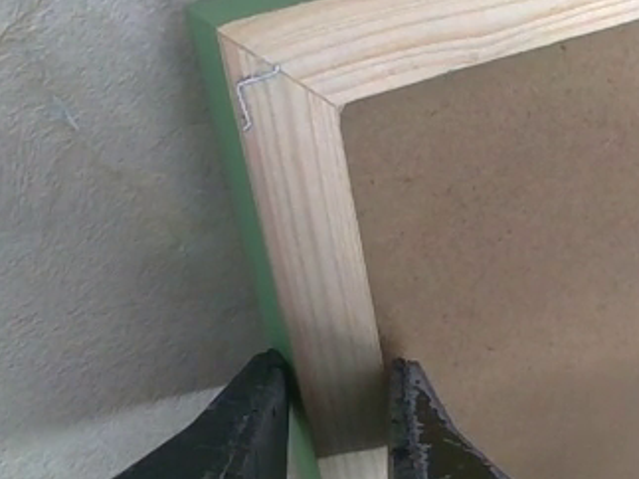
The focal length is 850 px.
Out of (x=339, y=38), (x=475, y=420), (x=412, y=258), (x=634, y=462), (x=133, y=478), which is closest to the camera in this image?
(x=133, y=478)

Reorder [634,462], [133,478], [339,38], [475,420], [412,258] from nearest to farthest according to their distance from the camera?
[133,478], [339,38], [412,258], [475,420], [634,462]

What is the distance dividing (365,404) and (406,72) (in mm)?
59

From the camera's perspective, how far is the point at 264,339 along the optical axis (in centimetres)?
15.3

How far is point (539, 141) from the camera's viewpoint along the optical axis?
0.148 m

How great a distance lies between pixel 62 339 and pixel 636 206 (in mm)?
109

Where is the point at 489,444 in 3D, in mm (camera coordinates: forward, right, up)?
(175, 36, -43)

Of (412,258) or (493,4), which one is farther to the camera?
(412,258)

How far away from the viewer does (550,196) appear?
6.08 inches

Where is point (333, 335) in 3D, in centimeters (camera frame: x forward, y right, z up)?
(14.2, 0.3, -1.6)

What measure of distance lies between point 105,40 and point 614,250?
0.341 ft

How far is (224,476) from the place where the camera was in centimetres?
9.3

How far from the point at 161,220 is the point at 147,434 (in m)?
0.040

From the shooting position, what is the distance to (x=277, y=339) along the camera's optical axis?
0.146 meters

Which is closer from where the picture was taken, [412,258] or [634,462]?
[412,258]

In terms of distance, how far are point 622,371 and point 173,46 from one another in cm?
11.8

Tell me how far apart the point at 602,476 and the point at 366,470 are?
6.8cm

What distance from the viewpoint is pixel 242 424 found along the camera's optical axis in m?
0.110

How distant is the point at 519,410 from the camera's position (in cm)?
17.5

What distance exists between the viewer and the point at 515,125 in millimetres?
145

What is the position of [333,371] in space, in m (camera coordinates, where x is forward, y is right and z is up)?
(0.145, 0.003, -0.022)

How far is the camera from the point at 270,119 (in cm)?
12.3

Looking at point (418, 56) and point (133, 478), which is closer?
point (133, 478)
